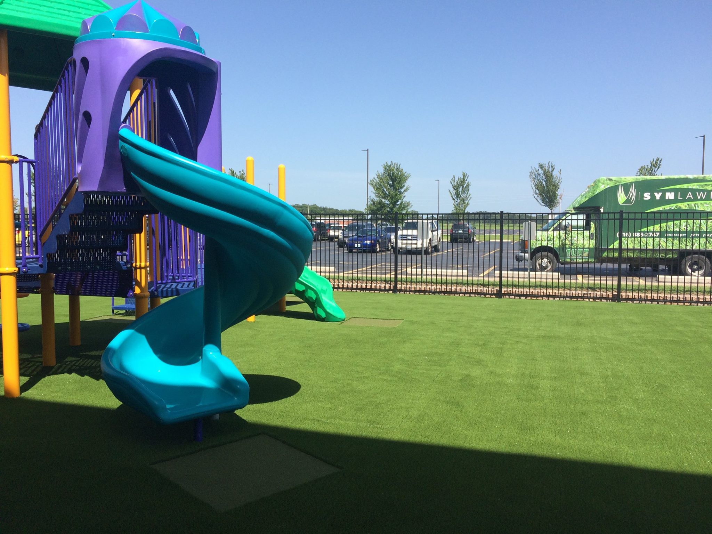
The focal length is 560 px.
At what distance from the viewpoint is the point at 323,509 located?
3277 mm

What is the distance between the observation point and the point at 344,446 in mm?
4230

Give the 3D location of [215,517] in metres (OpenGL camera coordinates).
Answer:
(-0.81, -1.44, -3.19)

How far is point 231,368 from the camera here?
177 inches

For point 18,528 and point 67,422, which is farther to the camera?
point 67,422

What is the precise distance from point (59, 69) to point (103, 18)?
3148 mm

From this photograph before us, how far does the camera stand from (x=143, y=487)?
11.7 feet

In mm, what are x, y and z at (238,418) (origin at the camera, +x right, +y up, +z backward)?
(-1043, -1342, -4922)

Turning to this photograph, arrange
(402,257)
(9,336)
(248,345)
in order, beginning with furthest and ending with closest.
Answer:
(402,257)
(248,345)
(9,336)

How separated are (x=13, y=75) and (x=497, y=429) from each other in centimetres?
760

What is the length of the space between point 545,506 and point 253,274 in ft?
9.37

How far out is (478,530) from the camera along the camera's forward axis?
3061mm

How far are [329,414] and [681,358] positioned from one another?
16.4 feet

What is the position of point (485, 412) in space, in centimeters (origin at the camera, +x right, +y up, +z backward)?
(118, -133, -505)

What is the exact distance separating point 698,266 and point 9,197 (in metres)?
16.5

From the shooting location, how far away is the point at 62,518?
316 centimetres

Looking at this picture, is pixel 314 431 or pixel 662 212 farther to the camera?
pixel 662 212

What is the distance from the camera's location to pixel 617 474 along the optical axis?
3.78 meters

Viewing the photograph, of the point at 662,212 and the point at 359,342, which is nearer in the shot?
the point at 359,342

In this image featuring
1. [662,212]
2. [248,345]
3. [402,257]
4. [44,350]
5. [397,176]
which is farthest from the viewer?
[397,176]

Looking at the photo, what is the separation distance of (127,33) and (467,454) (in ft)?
14.9

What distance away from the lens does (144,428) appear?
4.71 meters

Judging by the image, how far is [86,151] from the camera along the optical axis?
4973 millimetres
